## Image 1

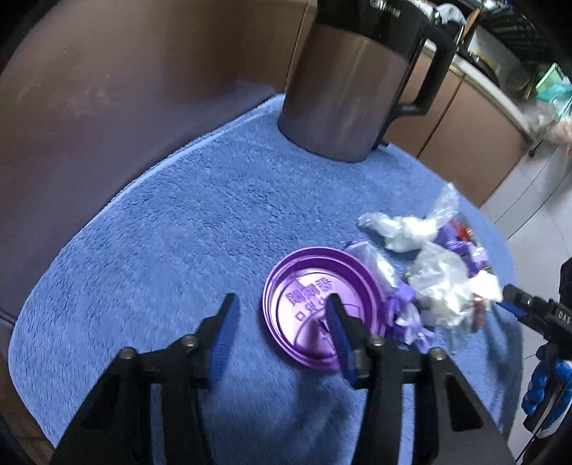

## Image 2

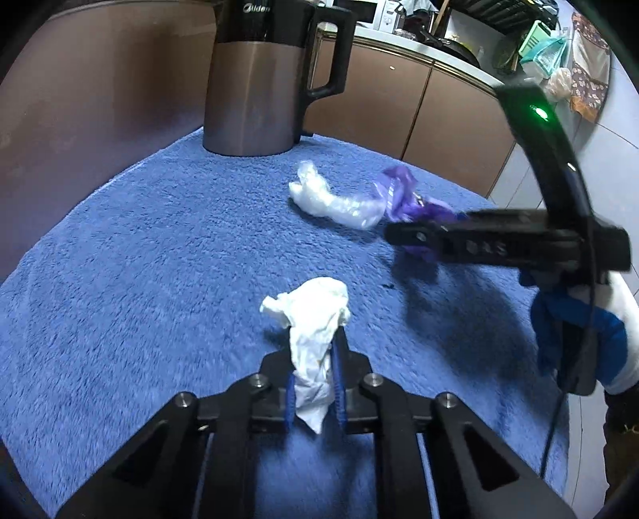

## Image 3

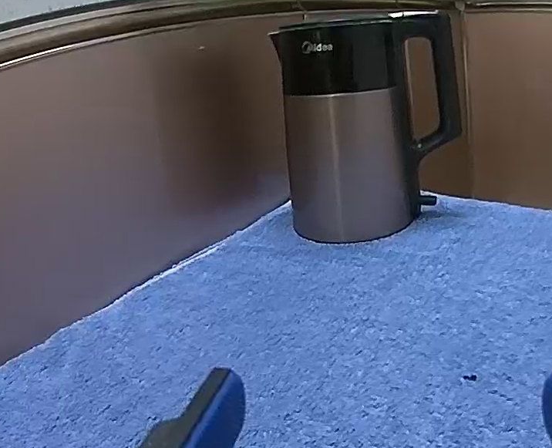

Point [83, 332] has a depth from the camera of 0.435 meters.
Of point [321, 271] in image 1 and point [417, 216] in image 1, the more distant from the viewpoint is point [417, 216] in image 1.
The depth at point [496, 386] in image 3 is 0.266 meters.
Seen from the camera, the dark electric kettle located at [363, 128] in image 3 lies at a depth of 0.480 meters.
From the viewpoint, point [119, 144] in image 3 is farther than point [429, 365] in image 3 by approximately 0.180 meters.
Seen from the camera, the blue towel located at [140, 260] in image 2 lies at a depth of 0.159 meters.
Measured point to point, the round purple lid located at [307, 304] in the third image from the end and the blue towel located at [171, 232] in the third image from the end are 0.120 meters apart.
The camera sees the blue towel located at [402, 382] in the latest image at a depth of 0.294 meters.
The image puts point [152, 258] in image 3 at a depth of 0.532 meters.
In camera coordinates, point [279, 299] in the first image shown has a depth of 0.145 meters.
